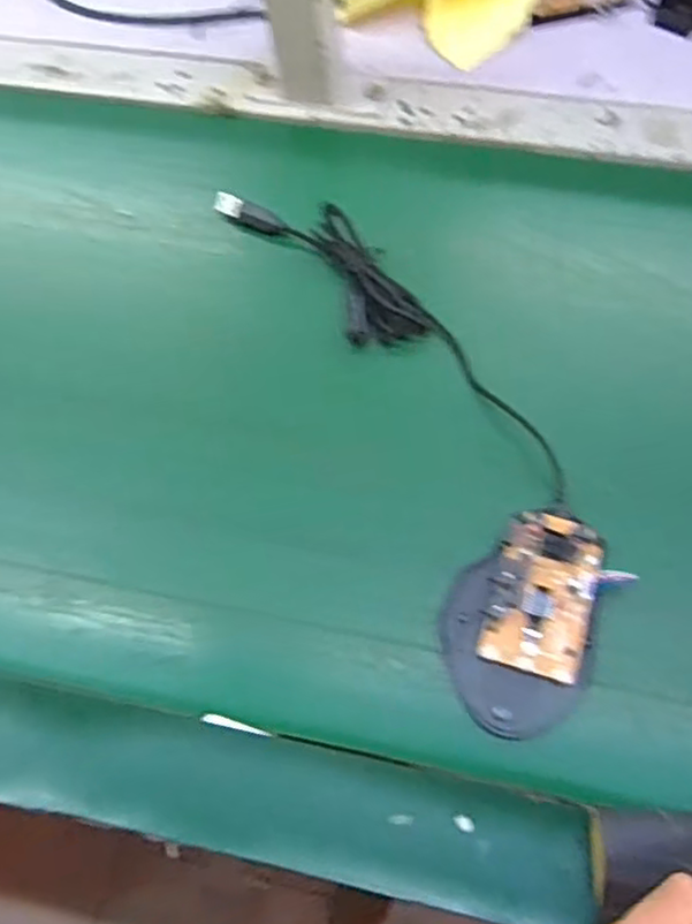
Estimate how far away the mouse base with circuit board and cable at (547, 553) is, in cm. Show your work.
Endpoints: (324, 205), (572, 709)
Actual size: about 31.4 cm
Size in pixels = sqrt((572 - 324)^2 + (709 - 205)^2) = 562 px
Focal length: about 770 px
Distance from the camera = focal length * actual size / size in pixels = 770 * 31.4 / 562 = 43.0 cm
